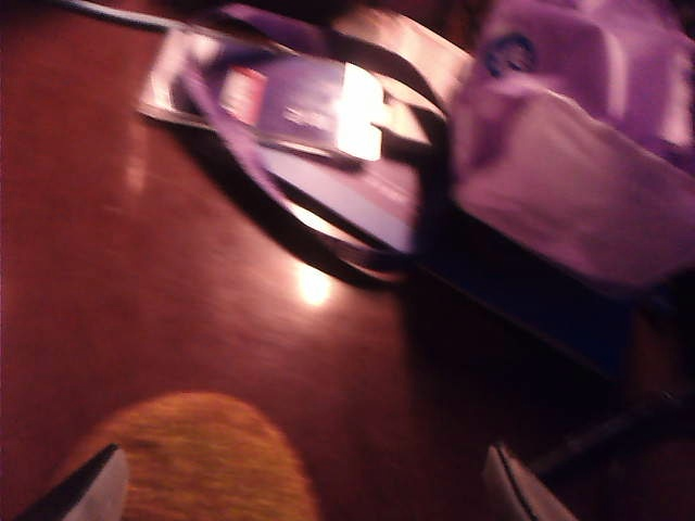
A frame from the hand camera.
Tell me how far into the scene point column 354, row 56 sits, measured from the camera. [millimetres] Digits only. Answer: 259
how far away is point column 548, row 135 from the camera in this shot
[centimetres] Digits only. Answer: 17.3
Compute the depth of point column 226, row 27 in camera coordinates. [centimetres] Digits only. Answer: 25.3
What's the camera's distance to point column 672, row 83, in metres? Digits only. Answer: 0.180
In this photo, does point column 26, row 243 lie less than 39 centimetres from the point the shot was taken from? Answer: Yes.
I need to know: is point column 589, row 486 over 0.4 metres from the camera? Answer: No.
